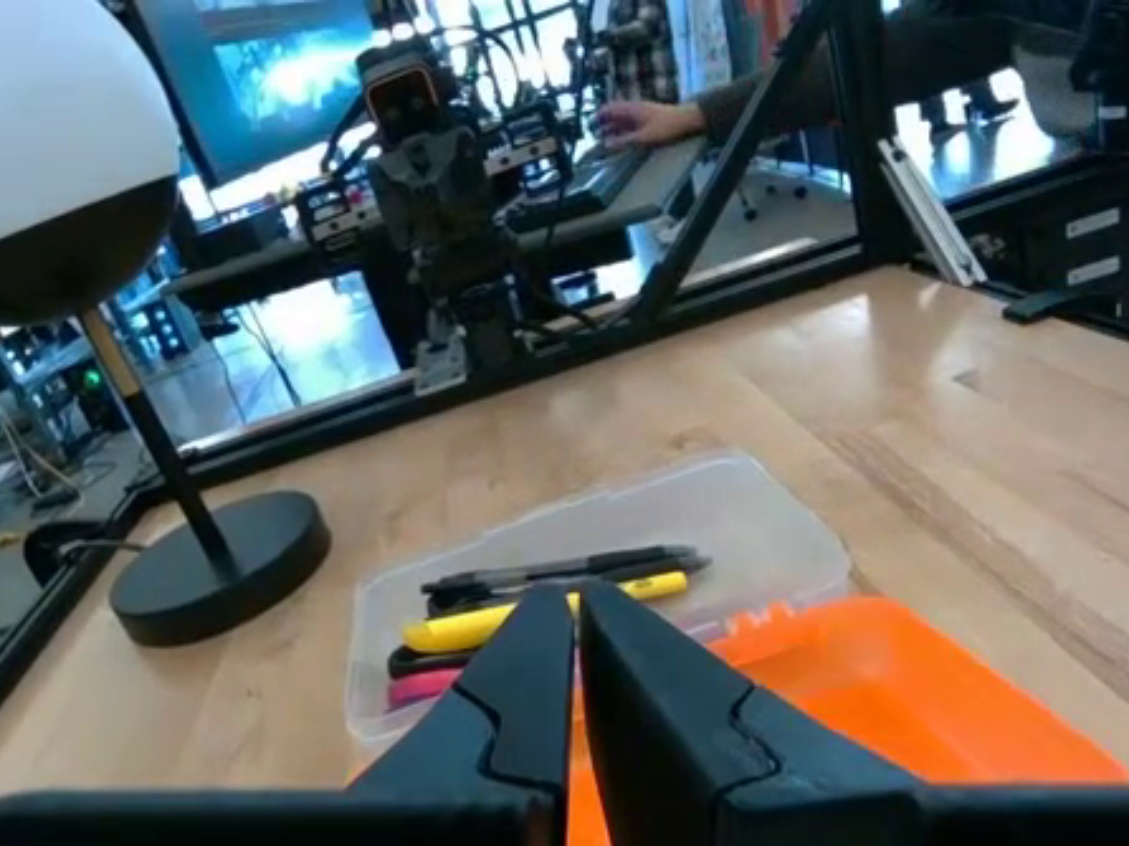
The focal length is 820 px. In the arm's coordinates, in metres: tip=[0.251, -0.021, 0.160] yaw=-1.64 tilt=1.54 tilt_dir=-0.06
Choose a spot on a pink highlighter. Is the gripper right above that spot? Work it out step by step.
Pink highlighter: pixel (408, 687)
Where the gripper would land: below the image
Error right in the image ≈ -0.097 m
Error up in the image ≈ 0.213 m
Image right, in the arm's axes = (cos(yaw), sin(yaw)) = (cos(-1.64), sin(-1.64)) = (-0.069, -0.998)
Image up, in the arm's axes = (-sin(yaw), cos(yaw)) = (0.998, -0.069)
Move = error right · image right + error up · image up = -0.097 · (-0.069, -0.998) + 0.213 · (0.998, -0.069) = (0.219, 0.082) m
Goal = tip + move = (0.251, -0.021) + (0.219, 0.082) = (0.470, 0.061) m
Length of the move = √(0.219² + 0.082²) = 0.234 m
Lined up (within 0.02 m)? 0.234 ≥ 0.02, so no
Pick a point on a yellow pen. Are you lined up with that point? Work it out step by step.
Yellow pen: pixel (446, 634)
Where the gripper would land: below the image
Error right in the image ≈ -0.075 m
Error up in the image ≈ 0.226 m
Image right, in the arm's axes = (cos(yaw), sin(yaw)) = (cos(-1.64), sin(-1.64)) = (-0.069, -0.998)
Image up, in the arm's axes = (-sin(yaw), cos(yaw)) = (0.998, -0.069)
Move = error right · image right + error up · image up = -0.075 · (-0.069, -0.998) + 0.226 · (0.998, -0.069) = (0.231, 0.059) m
Goal = tip + move = (0.251, -0.021) + (0.231, 0.059) = (0.482, 0.038) m
Length of the move = √(0.231² + 0.059²) = 0.238 m
Lined up (within 0.02 m)? 0.238 ≥ 0.02, so no
